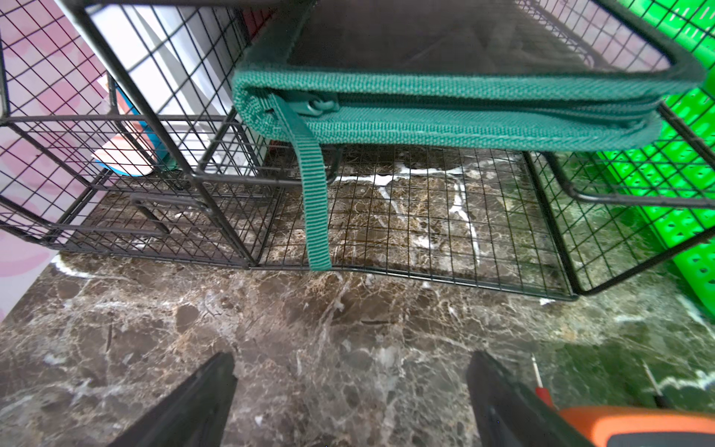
[request] Who's closer to the camera, pixel 361,304 or pixel 421,92?
[reply] It looks like pixel 421,92 is nearer.
[request] Camera distance of pixel 159,393? Measure in cm.
[reply] The depth is 14.2 centimetres.
[request] Given 30 centimetres, is pixel 263,366 nearer the camera than that?
[reply] Yes.
[request] i need the depth for pixel 281,224
Measure in cm.
[reply] It's about 20.1 centimetres away.
[request] How far does the camera sit from pixel 633,299? Measure in cm.
[reply] The camera is 15.9 centimetres from pixel 633,299.
